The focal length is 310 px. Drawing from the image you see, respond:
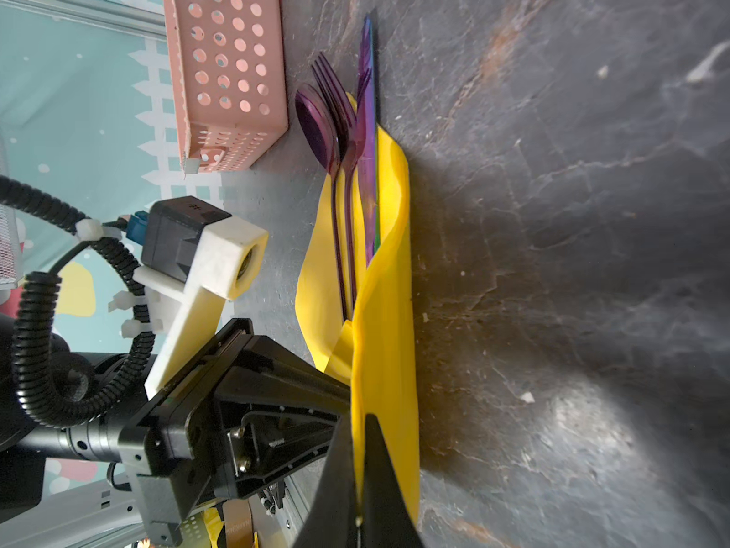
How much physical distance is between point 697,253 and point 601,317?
0.081 ft

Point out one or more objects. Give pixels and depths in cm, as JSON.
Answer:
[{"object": "utensils", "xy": [346, 142], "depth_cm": 18.4}]

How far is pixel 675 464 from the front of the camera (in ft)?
0.258

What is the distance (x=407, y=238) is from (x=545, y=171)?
2.54 inches

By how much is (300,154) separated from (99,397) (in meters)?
0.204

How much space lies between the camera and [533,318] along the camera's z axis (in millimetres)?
104

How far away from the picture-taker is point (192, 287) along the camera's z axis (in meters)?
0.140

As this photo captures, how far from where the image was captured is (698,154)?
0.068 meters

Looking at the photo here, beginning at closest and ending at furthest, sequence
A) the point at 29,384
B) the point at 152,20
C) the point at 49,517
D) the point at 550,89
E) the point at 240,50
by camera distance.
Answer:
1. the point at 550,89
2. the point at 29,384
3. the point at 240,50
4. the point at 49,517
5. the point at 152,20

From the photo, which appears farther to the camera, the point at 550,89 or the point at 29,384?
the point at 29,384

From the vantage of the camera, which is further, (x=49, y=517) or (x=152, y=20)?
(x=152, y=20)

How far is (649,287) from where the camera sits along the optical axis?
7.8 cm

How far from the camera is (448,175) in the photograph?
128 millimetres

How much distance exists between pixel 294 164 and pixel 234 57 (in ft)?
0.290

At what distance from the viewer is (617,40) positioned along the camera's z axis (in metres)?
0.077

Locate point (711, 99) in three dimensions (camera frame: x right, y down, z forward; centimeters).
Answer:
(7.4, -3.5, 6.5)

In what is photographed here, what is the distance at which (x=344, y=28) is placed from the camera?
181mm

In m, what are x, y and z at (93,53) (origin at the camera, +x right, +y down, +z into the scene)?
(-0.556, -0.423, 0.599)
